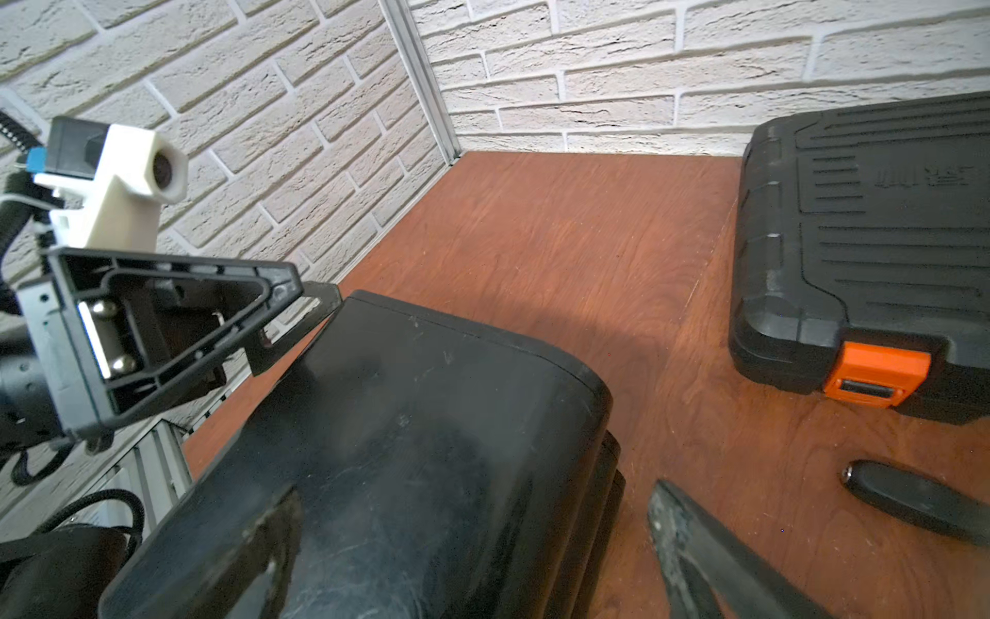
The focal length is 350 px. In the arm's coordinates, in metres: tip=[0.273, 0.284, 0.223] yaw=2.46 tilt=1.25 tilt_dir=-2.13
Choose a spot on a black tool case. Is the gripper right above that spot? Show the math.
Black tool case: at (864, 220)
Where the gripper would land: (533, 550)
Offset right in the image: about 0.251 m
Offset up in the image: about 0.191 m
Image right, in the arm's axes = (cos(yaw), sin(yaw)) = (cos(2.46), sin(2.46)) = (-0.777, 0.630)
Image up, in the arm's axes = (-sin(yaw), cos(yaw)) = (-0.630, -0.777)
Move = offset right * image right + offset up * image up = 0.251 * (-0.777, 0.630) + 0.191 * (-0.630, -0.777) = (-0.315, 0.010) m
Target = tip + move = (0.273, 0.284) + (-0.315, 0.010) = (-0.042, 0.294) m
Distance to move = sqrt((-0.315)^2 + 0.010^2) = 0.315 m
Lined up (within 0.02 m)? 0.315 >= 0.02, so no
